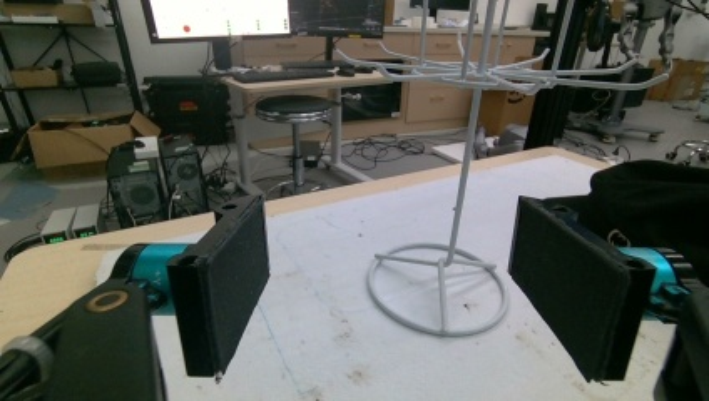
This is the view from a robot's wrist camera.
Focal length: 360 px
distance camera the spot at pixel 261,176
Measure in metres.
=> 2.24 meters.
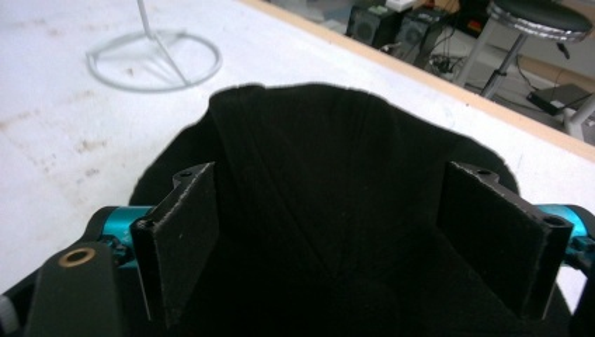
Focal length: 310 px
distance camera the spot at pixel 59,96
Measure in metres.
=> 0.28 meters.
